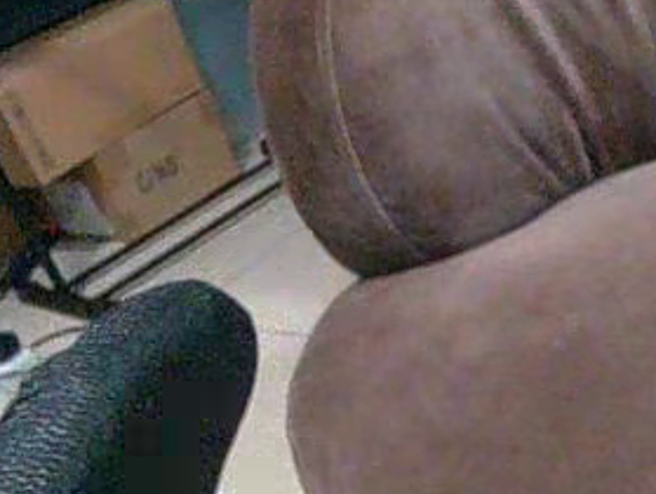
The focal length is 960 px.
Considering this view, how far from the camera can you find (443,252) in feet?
2.372

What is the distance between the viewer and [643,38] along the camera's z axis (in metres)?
0.739

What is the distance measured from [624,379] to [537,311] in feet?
0.313

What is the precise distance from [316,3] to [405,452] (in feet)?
1.100

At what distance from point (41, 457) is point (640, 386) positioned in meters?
0.442

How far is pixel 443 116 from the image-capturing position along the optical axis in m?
0.704

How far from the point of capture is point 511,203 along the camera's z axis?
2.414 ft

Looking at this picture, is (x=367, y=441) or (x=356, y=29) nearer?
(x=367, y=441)

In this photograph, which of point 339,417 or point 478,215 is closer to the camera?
point 339,417

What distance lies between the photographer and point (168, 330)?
89mm

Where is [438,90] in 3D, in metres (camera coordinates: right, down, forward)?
(0.082, -0.114, 0.701)

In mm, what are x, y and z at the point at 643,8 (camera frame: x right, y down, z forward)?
(249, -190, 734)

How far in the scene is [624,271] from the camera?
56.9cm

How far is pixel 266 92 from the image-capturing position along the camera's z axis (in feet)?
2.323

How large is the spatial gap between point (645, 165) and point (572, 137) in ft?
0.222

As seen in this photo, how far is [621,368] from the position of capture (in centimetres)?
48.6

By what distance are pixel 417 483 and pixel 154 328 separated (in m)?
0.436

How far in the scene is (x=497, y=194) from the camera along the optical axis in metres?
0.729

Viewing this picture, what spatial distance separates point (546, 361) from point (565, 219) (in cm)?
21.0

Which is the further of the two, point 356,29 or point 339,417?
point 356,29

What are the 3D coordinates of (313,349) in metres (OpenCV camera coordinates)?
(-0.008, 0.074, 0.699)
